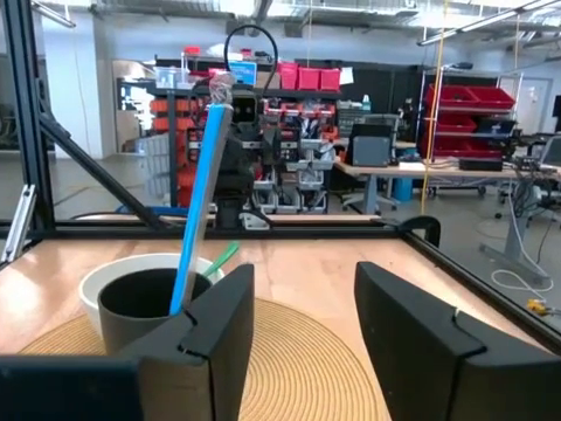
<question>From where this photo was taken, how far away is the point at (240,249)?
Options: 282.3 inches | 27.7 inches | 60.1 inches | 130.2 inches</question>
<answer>27.7 inches</answer>
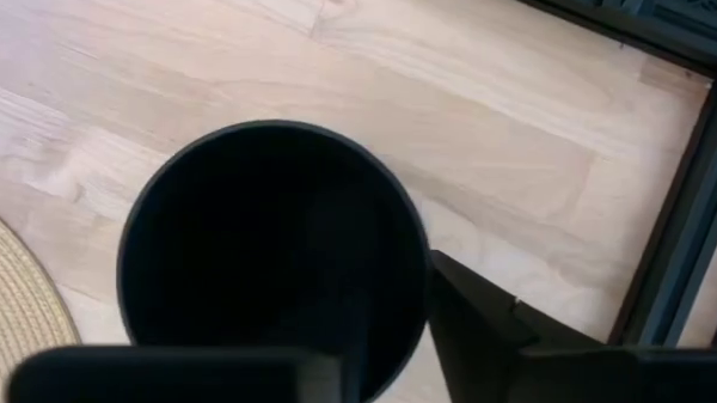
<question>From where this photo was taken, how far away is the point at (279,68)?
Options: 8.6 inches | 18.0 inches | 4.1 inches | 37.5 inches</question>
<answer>8.6 inches</answer>
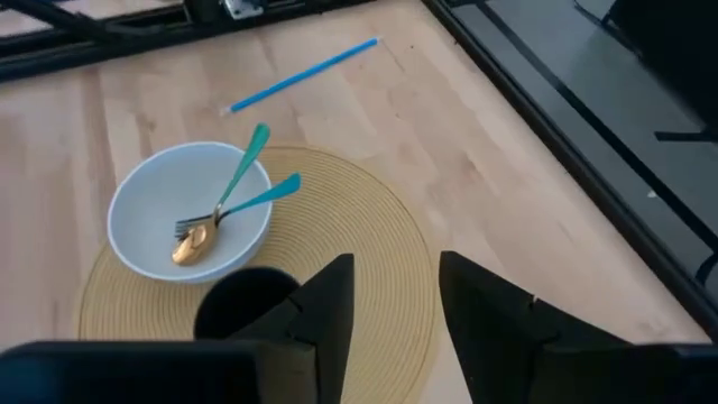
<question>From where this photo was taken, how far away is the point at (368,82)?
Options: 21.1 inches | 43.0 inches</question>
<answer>21.1 inches</answer>
